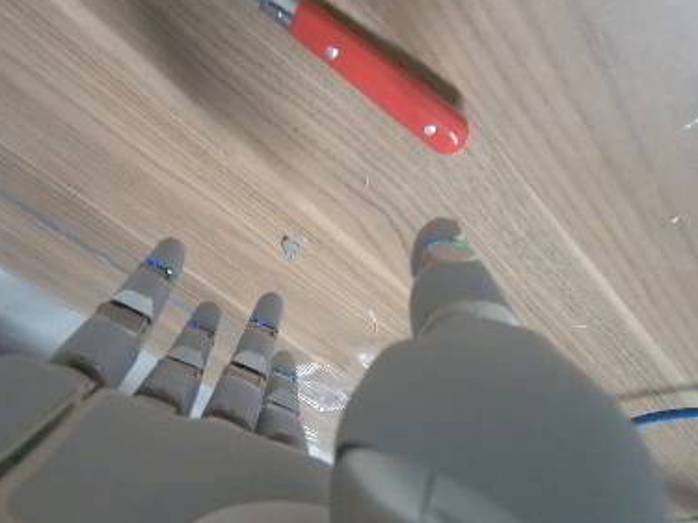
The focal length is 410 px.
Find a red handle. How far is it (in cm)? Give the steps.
Pixel: (389, 86)
Opposite edges: (296, 11), (463, 145)
Span in pixels = √((463 - 296)² + (145 - 11)²) = 214 px
True span ≈ 8.7 cm
Distance = focal length × true span / span in pixels = 410 × 8.7 / 214 = 16.7 cm
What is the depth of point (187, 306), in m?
0.49
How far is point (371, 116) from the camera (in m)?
0.20
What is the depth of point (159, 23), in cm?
20.2
